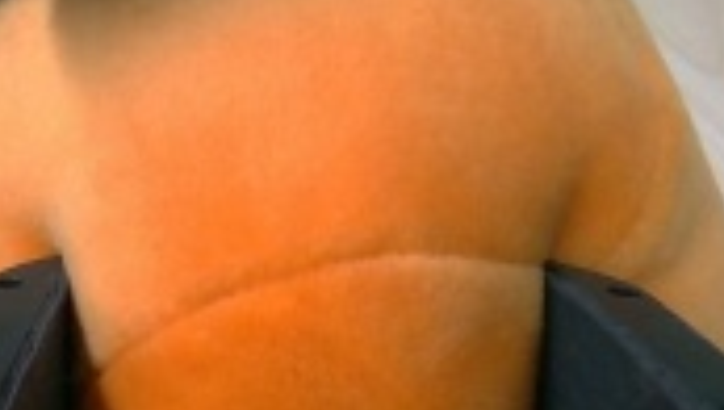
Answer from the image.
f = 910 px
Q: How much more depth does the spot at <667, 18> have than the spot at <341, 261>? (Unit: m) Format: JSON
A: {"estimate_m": 0.173}
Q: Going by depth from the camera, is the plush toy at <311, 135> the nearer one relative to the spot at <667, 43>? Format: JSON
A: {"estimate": true}
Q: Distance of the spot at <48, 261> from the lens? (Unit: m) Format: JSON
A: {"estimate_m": 0.090}
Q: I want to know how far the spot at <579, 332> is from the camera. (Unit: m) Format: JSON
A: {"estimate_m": 0.085}
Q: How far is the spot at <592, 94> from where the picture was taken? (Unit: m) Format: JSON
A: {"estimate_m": 0.095}
